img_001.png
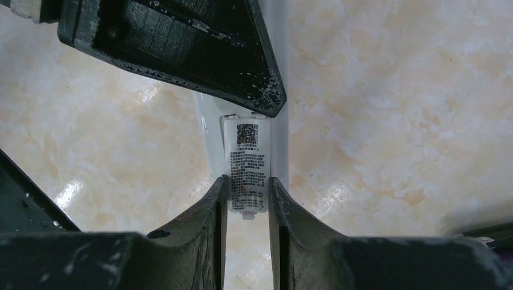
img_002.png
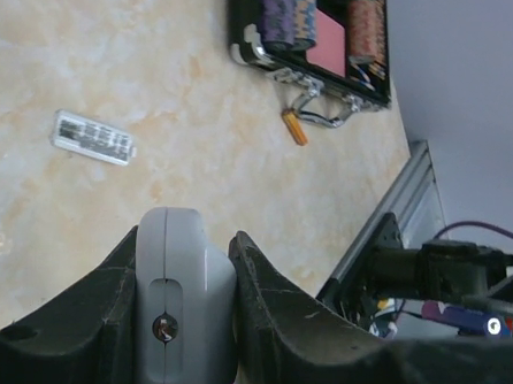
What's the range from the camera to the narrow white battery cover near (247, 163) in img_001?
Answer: 14.4 cm
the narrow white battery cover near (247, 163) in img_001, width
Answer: 2.3 cm
